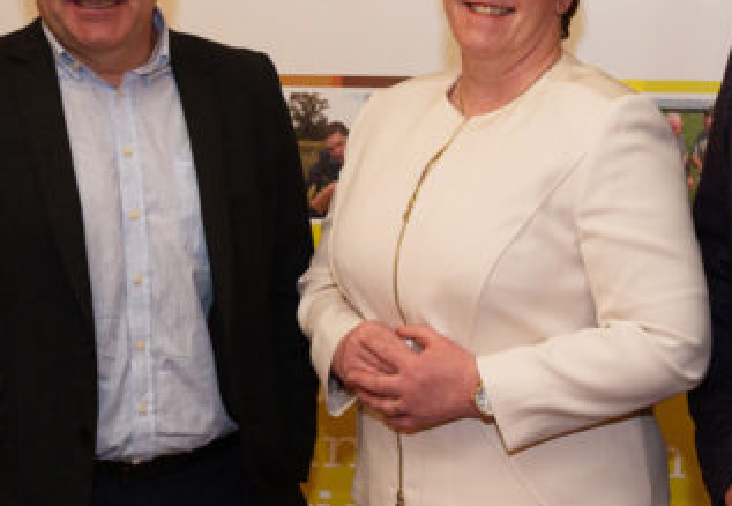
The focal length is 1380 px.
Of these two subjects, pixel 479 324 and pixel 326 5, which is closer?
pixel 479 324

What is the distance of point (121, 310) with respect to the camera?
2.07 m

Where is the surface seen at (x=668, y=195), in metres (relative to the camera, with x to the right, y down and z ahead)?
(0.41, -0.08, 1.89)

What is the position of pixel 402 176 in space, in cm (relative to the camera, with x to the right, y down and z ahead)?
(5, -11, 204)

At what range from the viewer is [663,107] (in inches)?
119

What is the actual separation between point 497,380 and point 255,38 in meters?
1.50

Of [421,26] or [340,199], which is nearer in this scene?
[340,199]

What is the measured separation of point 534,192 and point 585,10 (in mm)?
1251

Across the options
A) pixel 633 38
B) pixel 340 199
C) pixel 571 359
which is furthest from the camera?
pixel 633 38

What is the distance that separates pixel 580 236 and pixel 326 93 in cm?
137

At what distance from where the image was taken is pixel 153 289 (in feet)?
6.83

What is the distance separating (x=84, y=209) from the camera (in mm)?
2063

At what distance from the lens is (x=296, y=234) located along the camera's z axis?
7.68 feet

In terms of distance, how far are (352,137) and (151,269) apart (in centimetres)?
42

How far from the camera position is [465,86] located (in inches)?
82.2

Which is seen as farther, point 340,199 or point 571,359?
point 340,199

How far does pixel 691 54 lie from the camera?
300 centimetres

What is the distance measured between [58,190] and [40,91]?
16 cm

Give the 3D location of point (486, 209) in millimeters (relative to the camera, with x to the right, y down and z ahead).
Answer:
(166, -61, 1911)

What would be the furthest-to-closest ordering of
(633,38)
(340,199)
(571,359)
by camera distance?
(633,38), (340,199), (571,359)

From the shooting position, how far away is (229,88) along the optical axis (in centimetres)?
222

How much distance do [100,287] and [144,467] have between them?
28 cm

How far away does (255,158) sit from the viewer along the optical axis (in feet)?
7.26
